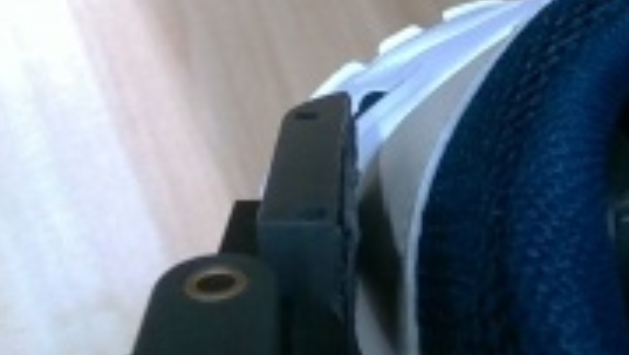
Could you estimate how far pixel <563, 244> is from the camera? 6.8 centimeters.
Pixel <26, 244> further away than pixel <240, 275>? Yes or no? Yes.
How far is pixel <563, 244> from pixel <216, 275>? 3.3 centimeters.
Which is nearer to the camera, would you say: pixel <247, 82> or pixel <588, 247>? Pixel <588, 247>.
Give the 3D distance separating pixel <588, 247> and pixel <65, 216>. 30.4 centimeters.
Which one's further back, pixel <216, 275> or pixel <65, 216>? Pixel <65, 216>.
